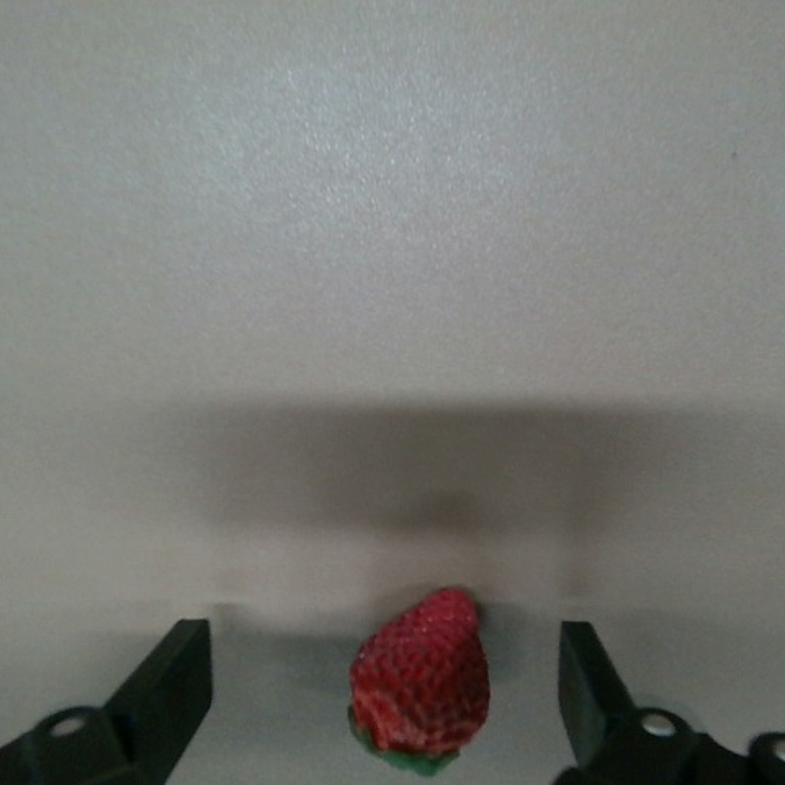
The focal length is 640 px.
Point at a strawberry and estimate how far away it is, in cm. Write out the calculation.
Pixel: (422, 671)
Opposite edges: (350, 681), (488, 681)
Span in pixels = 488 - 350 = 138 px
Real span ~ 3.1 cm
Depth = focal length * real span / span in pixels = 640 * 3.1 / 138 = 14.4 cm
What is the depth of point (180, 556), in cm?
15.5
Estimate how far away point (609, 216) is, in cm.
14.3
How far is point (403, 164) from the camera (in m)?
0.14
